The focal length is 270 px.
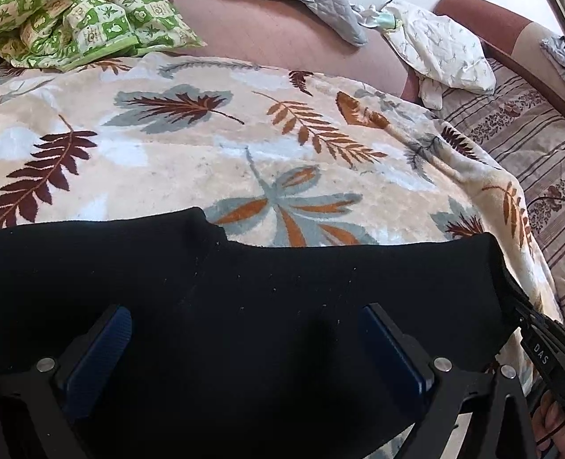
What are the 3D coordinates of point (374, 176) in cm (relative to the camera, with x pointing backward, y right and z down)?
(-29.0, 10.4, -5.8)

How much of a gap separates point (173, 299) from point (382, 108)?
0.53 m

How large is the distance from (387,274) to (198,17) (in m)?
0.58

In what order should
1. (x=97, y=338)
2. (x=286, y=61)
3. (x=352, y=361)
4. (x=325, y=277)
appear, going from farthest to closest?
(x=286, y=61)
(x=325, y=277)
(x=352, y=361)
(x=97, y=338)

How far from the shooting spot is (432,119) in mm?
590

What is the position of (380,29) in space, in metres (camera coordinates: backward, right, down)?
(-0.550, 0.283, -0.524)

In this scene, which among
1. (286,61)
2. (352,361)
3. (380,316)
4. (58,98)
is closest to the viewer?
(380,316)

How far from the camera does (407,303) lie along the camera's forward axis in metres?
0.16

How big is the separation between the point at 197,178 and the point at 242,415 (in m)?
0.16

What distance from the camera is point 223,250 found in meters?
0.14

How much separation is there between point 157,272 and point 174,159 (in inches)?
4.62

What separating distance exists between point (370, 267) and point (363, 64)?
0.62 meters

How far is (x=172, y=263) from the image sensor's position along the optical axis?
12.6cm

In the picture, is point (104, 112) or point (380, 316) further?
point (104, 112)

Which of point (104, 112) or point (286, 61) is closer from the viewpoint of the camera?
point (104, 112)

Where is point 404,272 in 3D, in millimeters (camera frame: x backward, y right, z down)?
(-176, 86, 29)

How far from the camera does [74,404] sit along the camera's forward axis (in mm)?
49

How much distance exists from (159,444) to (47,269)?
9.7 centimetres

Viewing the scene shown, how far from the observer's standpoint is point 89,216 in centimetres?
14.1

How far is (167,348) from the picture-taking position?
0.10 metres

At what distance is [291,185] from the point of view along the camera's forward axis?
0.23m

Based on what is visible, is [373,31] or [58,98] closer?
[58,98]

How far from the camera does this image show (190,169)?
0.660 feet
